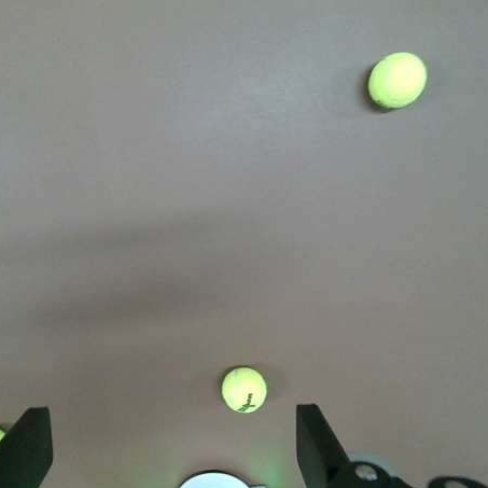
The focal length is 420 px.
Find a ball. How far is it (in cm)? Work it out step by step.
Position in the image: (399, 75)
Endpoints: (379, 62), (416, 98)
Size in pixels = sqrt((416 - 379)**2 + (98 - 62)**2) = 52 px
Actual size ~ 6.5 cm
Depth = focal length * actual size / size in pixels = 420 * 6.5 / 52 = 52.5 cm
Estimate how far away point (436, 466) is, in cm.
70.7
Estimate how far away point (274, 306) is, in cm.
64.6
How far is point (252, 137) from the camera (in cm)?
58.4
